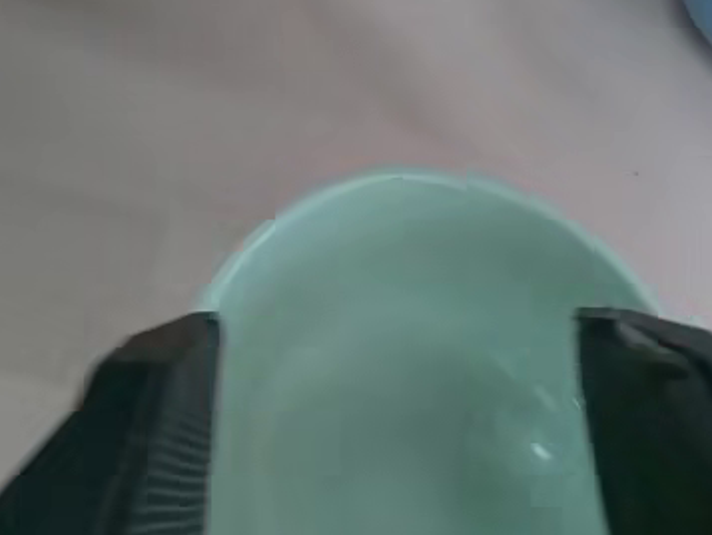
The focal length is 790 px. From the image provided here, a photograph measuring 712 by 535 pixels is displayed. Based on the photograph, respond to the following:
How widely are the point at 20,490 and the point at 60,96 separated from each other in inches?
7.56

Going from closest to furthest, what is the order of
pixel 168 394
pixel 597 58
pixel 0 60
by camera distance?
pixel 168 394 → pixel 0 60 → pixel 597 58

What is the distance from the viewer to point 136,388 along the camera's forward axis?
7.3 centimetres

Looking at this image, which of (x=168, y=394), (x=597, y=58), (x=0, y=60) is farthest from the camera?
(x=597, y=58)

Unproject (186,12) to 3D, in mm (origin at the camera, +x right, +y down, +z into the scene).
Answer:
(-56, -84, 255)

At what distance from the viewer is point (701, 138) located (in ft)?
1.040

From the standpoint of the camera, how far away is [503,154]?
278 millimetres

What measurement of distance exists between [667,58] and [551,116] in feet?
0.235

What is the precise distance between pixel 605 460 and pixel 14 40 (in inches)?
8.50

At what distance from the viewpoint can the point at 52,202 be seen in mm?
220

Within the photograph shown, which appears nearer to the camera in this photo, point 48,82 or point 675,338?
point 675,338

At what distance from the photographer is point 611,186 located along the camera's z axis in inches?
11.46

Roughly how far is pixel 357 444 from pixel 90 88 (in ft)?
0.438

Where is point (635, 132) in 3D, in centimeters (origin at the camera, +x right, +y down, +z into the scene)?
(10.8, -5.2, 30.6)

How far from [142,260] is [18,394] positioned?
49mm

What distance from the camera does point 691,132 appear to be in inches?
12.44

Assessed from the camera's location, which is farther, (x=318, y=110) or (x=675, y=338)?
(x=318, y=110)

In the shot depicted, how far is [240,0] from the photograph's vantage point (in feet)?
0.865

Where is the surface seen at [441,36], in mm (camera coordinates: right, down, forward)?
(31, -85, 287)

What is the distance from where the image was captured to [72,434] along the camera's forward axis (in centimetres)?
6.9

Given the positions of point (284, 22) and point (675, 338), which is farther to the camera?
point (284, 22)

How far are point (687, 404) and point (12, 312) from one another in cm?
18.1

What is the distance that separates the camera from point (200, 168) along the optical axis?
9.30 inches
